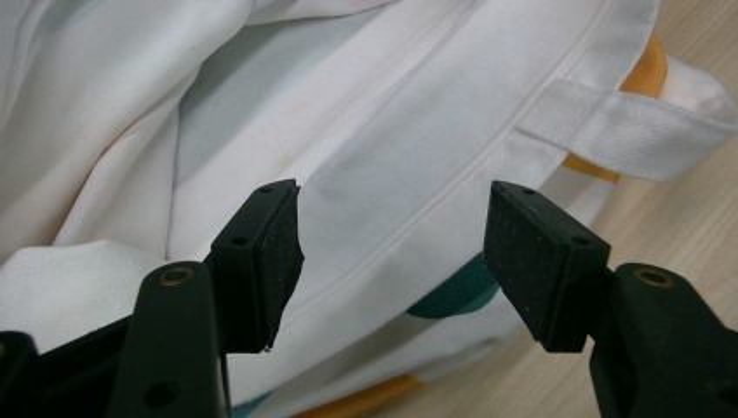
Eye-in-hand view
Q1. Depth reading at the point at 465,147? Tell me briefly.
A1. 5.9 inches, roughly.

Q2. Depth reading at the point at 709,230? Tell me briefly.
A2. 6.4 inches, roughly.

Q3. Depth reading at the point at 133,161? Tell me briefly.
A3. 6.8 inches, roughly.

